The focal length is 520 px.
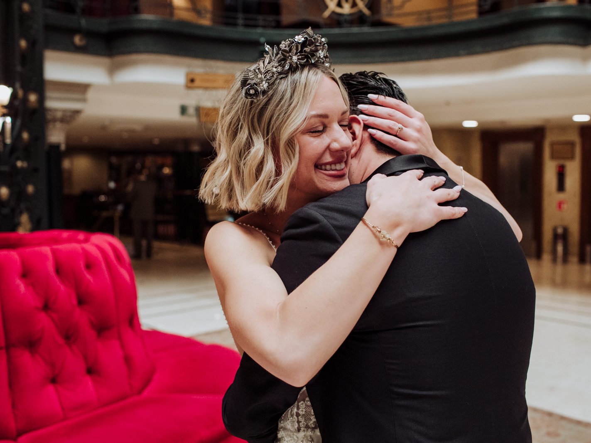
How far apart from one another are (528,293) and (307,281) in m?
0.44

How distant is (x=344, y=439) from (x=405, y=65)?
741 cm

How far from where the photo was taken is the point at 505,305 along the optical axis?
37.3 inches

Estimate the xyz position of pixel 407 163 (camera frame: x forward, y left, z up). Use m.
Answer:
(1.09, -0.23, 0.12)

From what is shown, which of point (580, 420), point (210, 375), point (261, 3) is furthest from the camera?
point (261, 3)

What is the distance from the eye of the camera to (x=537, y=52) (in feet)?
21.6

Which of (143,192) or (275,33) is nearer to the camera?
(275,33)

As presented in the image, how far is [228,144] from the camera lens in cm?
136

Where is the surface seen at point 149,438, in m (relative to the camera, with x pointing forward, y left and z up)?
(2.05, 0.57, -0.84)

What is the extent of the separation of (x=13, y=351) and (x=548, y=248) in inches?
492

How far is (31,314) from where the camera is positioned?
220cm

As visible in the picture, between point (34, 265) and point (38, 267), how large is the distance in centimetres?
2

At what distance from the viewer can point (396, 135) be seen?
121 cm

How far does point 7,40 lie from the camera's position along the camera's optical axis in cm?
530

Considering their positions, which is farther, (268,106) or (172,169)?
(172,169)

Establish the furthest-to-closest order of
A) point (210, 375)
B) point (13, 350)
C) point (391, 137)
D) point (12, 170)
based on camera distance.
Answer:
1. point (12, 170)
2. point (210, 375)
3. point (13, 350)
4. point (391, 137)

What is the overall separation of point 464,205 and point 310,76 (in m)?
0.50

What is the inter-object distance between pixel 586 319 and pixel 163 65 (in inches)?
258

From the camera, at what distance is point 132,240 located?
16525 millimetres

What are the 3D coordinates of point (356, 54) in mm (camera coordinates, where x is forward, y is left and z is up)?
(7574, -885, 2417)

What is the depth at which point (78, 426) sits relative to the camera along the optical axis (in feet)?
7.07

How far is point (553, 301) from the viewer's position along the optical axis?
7646 mm

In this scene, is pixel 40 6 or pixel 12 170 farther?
pixel 40 6
